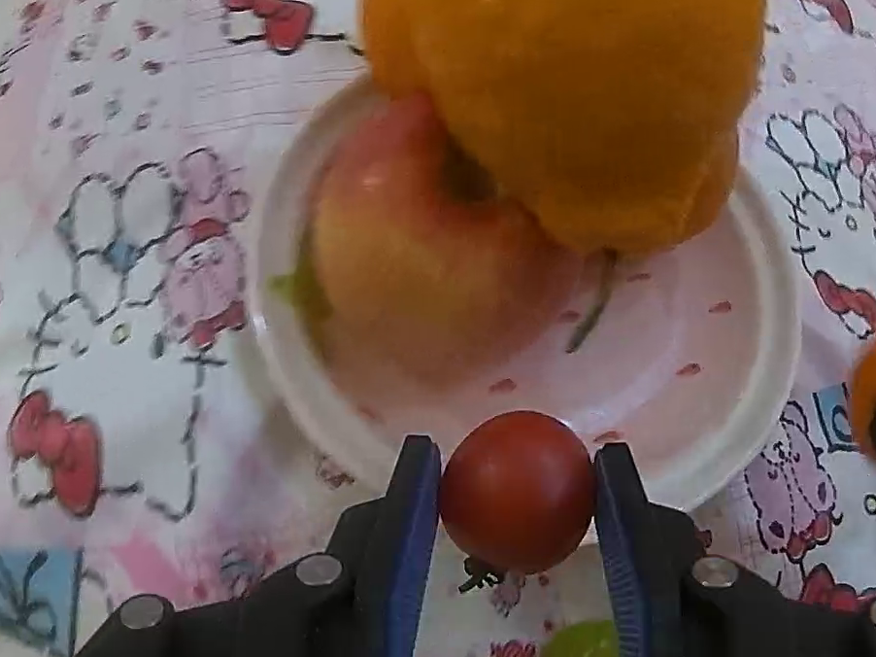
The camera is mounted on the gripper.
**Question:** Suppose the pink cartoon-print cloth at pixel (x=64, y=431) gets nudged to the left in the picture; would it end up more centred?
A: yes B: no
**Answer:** B

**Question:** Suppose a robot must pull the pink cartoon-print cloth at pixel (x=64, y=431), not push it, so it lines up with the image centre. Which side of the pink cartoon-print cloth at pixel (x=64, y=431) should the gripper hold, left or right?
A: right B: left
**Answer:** A

